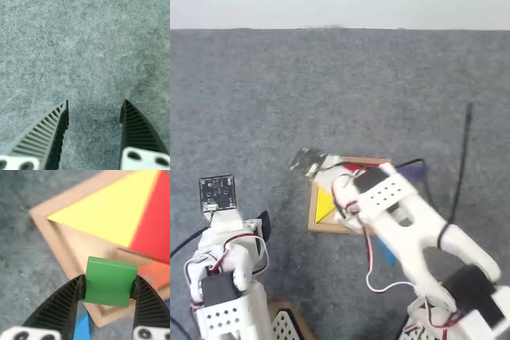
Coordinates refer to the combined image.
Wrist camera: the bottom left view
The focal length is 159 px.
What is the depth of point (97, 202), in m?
0.123
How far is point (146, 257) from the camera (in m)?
0.140
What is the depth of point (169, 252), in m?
0.138
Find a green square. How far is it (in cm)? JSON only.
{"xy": [110, 282], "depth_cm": 12.3}
